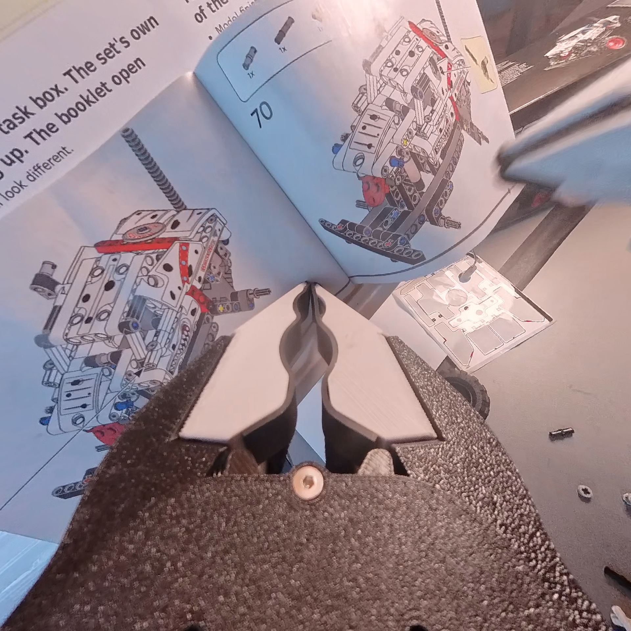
From the viewpoint of this photo, pixel (486,150) is 135 mm away.
Between pixel (91,306) and pixel (288,287), the more distant from the lens is pixel (288,287).
The scene depth at pixel (4,446) is 107 mm.
In camera coordinates, pixel (473,62) has a depth of 140 mm.
As the crow flies, pixel (288,287) to pixel (91,306) is 83 mm.
Looking through the camera, pixel (426,97) is about 121 mm away.
